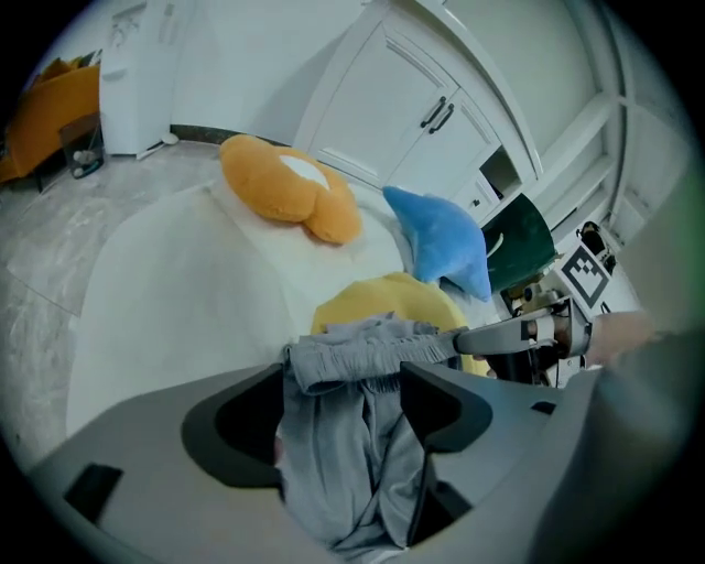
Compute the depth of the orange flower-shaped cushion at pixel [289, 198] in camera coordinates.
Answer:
The camera is 8.0 inches from the orange flower-shaped cushion at pixel [289, 198].
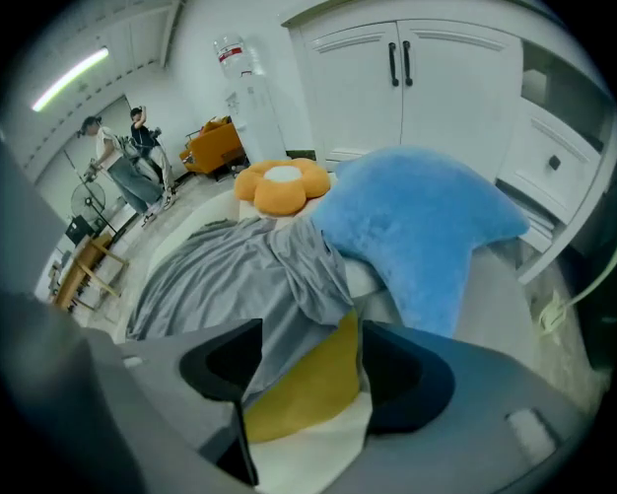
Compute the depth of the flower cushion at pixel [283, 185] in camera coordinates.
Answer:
The camera is 14.9 inches from the flower cushion at pixel [283, 185].
